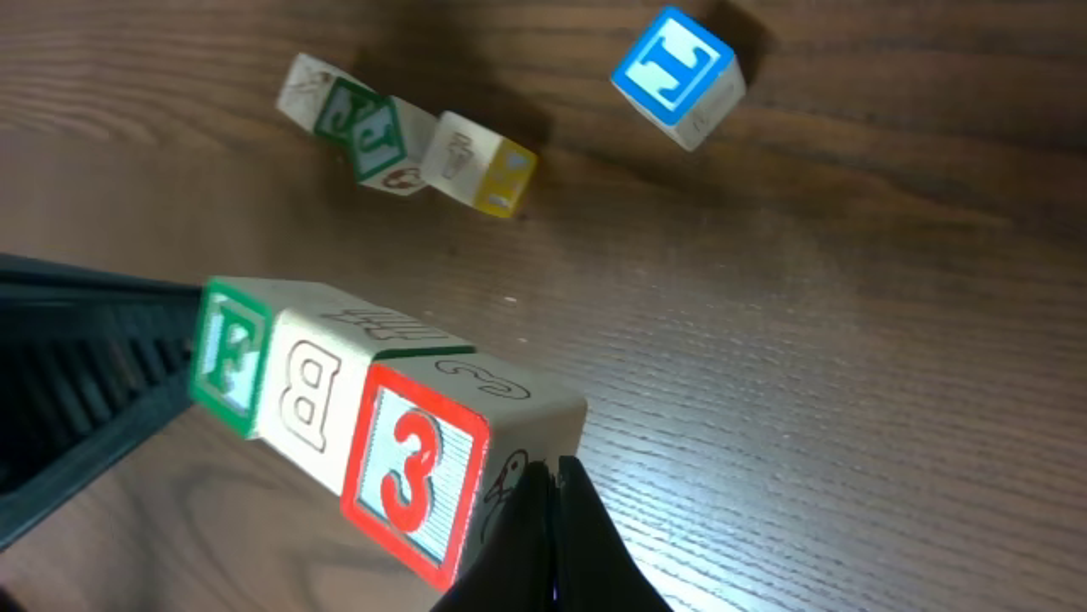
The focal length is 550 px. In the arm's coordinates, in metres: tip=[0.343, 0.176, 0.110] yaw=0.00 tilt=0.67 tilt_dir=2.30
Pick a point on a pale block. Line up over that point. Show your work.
Pale block: pixel (466, 417)
Where the gripper would land: (693, 415)
Error right in the picture ~ -0.005 m
Error up in the picture ~ 0.016 m
Picture right, in the arm's axes = (cos(yaw), sin(yaw)) = (cos(0.00), sin(0.00)) = (1.000, 0.000)
Picture up, in the arm's axes = (-sin(yaw), cos(yaw)) = (0.000, 1.000)
Move = error right * picture right + error up * picture up = -0.005 * (1.000, 0.000) + 0.016 * (0.000, 1.000) = (-0.005, 0.016) m
Target = tip + move = (0.343, 0.176) + (-0.005, 0.016) = (0.338, 0.192) m
Distance to move = sqrt((-0.005)**2 + 0.016**2) = 0.017 m
Lined up before the move (within 0.02 m)? 0.017 < 0.02, so yes
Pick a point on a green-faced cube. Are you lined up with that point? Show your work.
Green-faced cube: pixel (394, 126)
Where the gripper would land: (693, 415)
Error right in the picture ~ -0.114 m
Error up in the picture ~ 0.115 m
Picture right, in the arm's axes = (cos(yaw), sin(yaw)) = (cos(0.00), sin(0.00)) = (1.000, 0.000)
Picture up, in the arm's axes = (-sin(yaw), cos(yaw)) = (0.000, 1.000)
Move = error right * picture right + error up * picture up = -0.114 * (1.000, 0.000) + 0.115 * (0.000, 1.000) = (-0.114, 0.115) m
Target = tip + move = (0.343, 0.176) + (-0.114, 0.115) = (0.229, 0.291) m
Distance to move = sqrt((-0.114)**2 + 0.115**2) = 0.162 m
Lined up (within 0.02 m)? 0.162 >= 0.02, so no
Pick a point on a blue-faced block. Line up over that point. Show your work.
Blue-faced block: pixel (676, 77)
Where the gripper would land: (693, 415)
Error right in the picture ~ 0.003 m
Error up in the picture ~ 0.111 m
Picture right, in the arm's axes = (cos(yaw), sin(yaw)) = (cos(0.00), sin(0.00)) = (1.000, 0.000)
Picture up, in the arm's axes = (-sin(yaw), cos(yaw)) = (0.000, 1.000)
Move = error right * picture right + error up * picture up = 0.003 * (1.000, 0.000) + 0.111 * (0.000, 1.000) = (0.003, 0.111) m
Target = tip + move = (0.343, 0.176) + (0.003, 0.111) = (0.346, 0.287) m
Distance to move = sqrt(0.003**2 + 0.111**2) = 0.111 m
Lined up before the move (within 0.02 m)? 0.111 >= 0.02, so no
